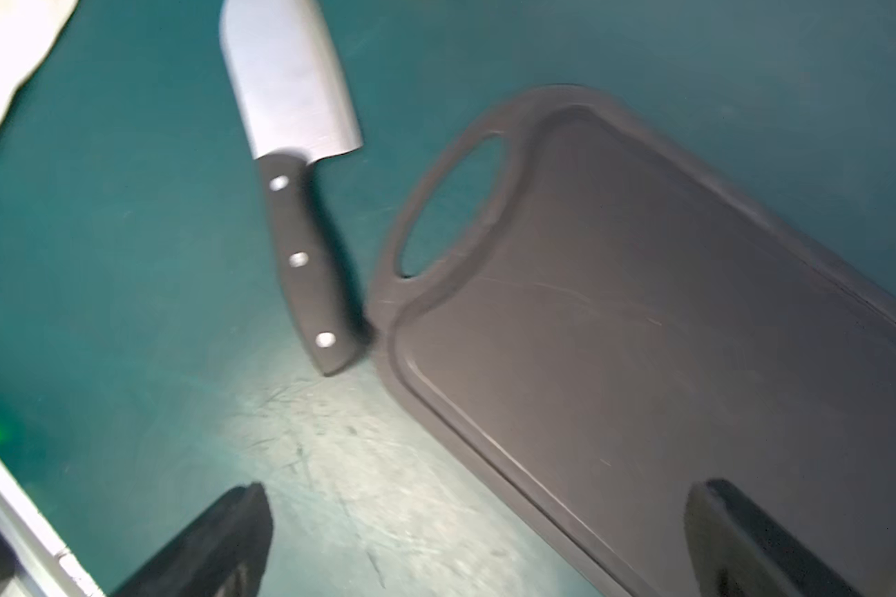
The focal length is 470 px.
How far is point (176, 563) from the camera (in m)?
0.07
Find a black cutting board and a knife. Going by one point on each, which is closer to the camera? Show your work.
Black cutting board: at (631, 343), depth ≈ 25.6 cm
Knife: at (281, 59), depth ≈ 30.3 cm
Comparison: 25.6 < 30.3
Closer: black cutting board
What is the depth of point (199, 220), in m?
0.30
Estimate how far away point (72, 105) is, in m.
0.32
